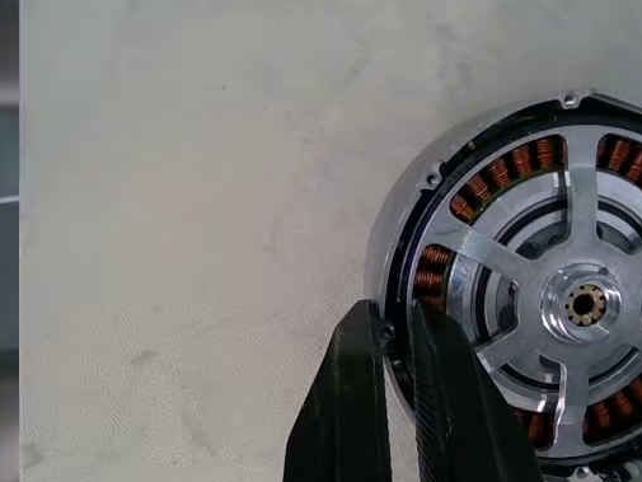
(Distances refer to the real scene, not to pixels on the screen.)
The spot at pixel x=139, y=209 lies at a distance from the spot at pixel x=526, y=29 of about 12.7 centimeters.
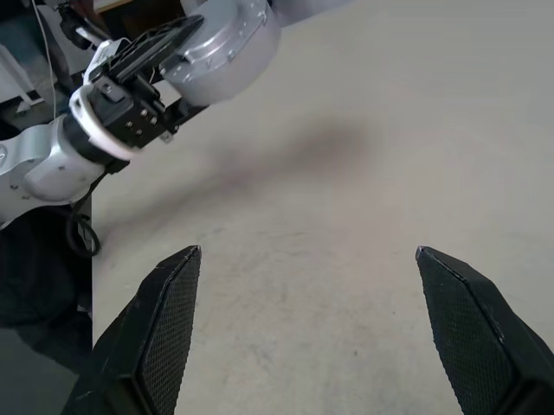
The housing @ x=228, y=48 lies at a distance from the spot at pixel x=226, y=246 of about 16.6 centimeters.
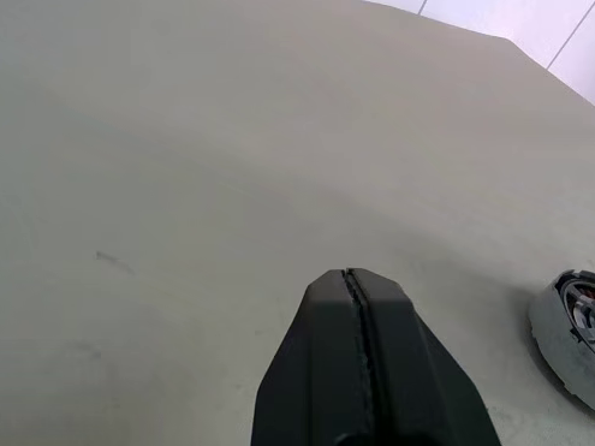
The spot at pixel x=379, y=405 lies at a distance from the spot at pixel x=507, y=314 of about 26.0 centimeters.
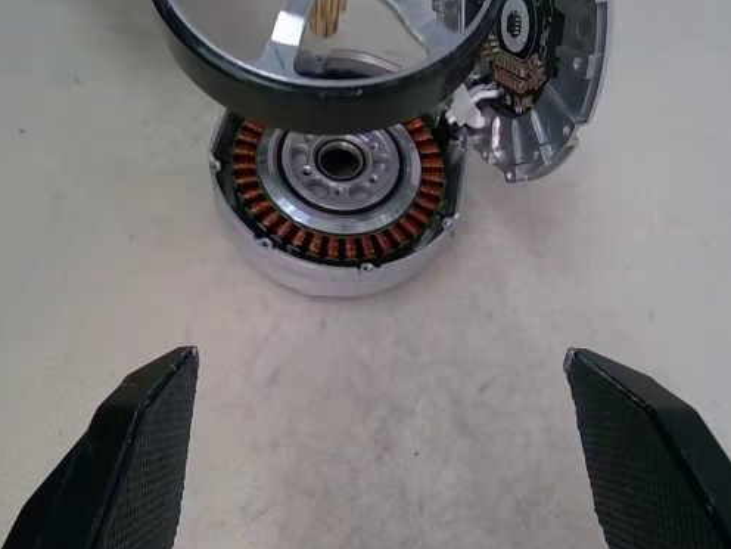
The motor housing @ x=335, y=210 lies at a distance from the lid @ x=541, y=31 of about 8.1 centimeters.
